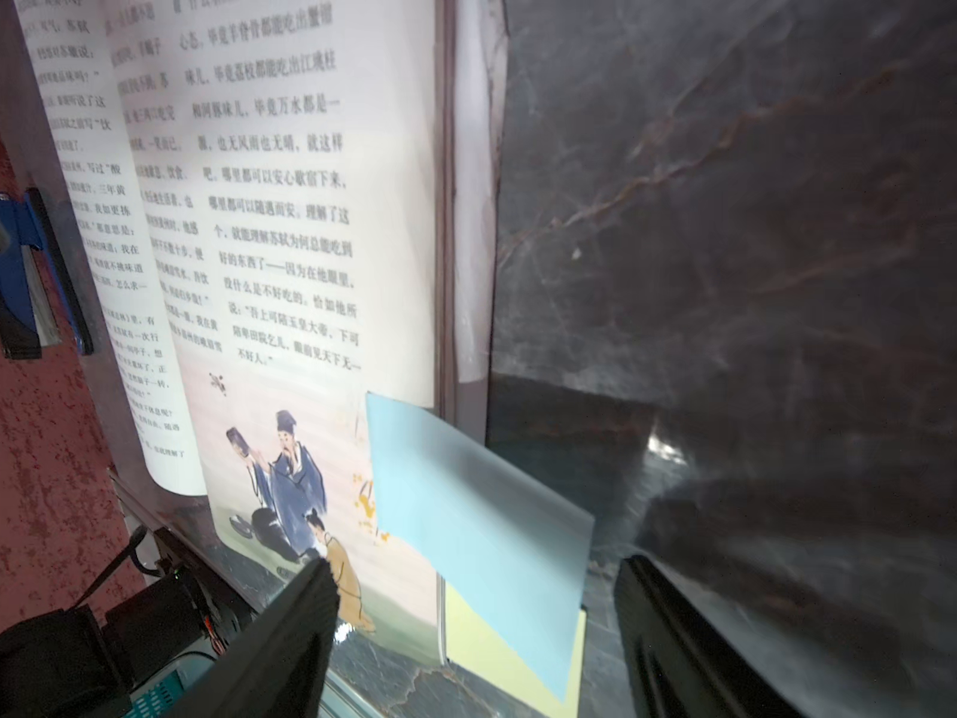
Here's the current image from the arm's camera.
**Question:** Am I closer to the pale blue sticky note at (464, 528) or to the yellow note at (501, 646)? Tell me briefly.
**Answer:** The pale blue sticky note sits closer.

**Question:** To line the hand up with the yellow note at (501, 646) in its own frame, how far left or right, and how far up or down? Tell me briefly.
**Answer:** It's 1.0 cm to the right and 6.5 cm down.

